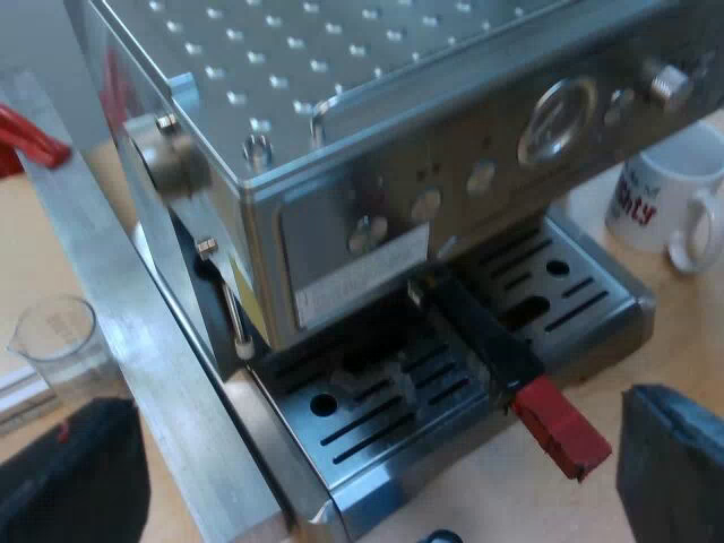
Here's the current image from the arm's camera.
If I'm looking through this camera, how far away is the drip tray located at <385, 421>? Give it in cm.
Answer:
47.6
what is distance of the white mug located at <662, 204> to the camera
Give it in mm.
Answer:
589
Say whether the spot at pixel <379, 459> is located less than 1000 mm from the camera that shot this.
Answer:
yes
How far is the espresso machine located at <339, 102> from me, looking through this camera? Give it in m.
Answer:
0.261
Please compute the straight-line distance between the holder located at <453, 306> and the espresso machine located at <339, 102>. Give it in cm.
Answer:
13.7
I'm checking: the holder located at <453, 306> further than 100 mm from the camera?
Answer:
yes
